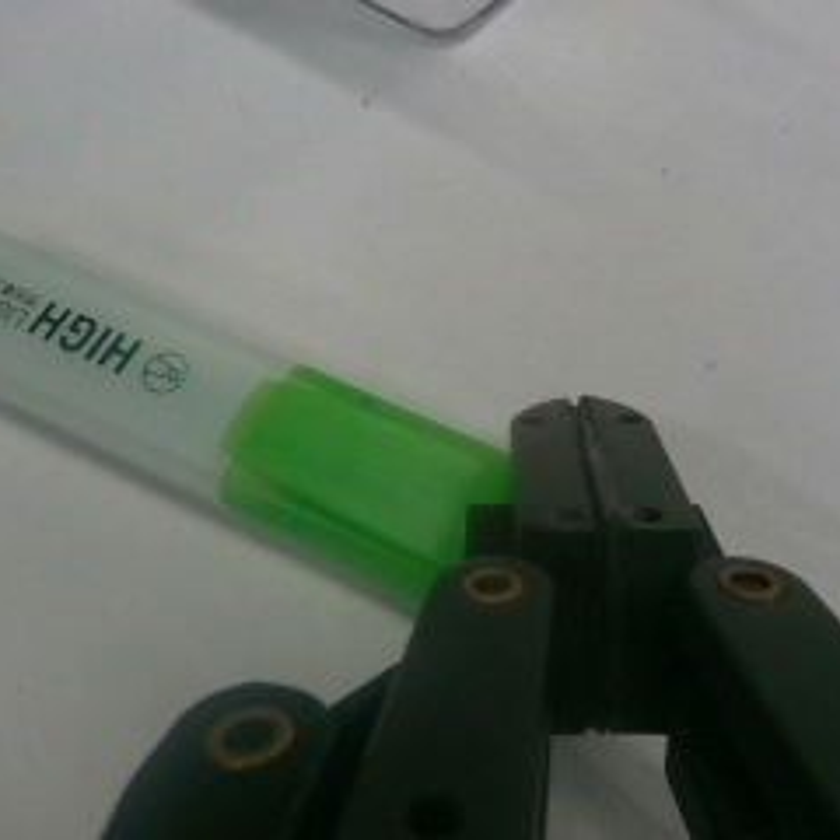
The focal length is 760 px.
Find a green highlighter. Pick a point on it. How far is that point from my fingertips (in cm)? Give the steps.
Where the fingertips would meet: pixel (566, 463), depth ≈ 11.2 cm
Green highlighter: pixel (278, 442), depth ≈ 10.6 cm
Forward = object depth − fingertip depth = 10.6 − 11.2 = -0.6 cm
Right of the fingertips ≈ -4.1 cm
Down from the fingertips ≈ -0.3 cm
Total distance = √(forward² + right² + down²) = √((-0.6)² + (-4.1)² + (-0.3)²) = 4.2 cm
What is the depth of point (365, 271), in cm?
13.6
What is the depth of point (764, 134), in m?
0.14
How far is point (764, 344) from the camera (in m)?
0.13
